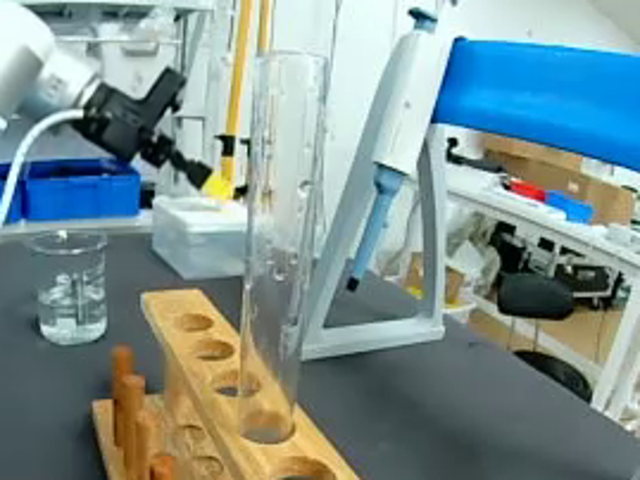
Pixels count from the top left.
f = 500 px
(1) camera to point (3,445) distance pls
(a) 23.4 cm
(b) 33.0 cm
Solution: (a) 23.4 cm
(2) Is point (465,302) nearer the camera than point (610,141) is?
(a) Yes
(b) No
Solution: (b) No
(3) I'd like the distance from the camera to point (44,72).
(a) 65.6 cm
(b) 42.9 cm
Solution: (b) 42.9 cm
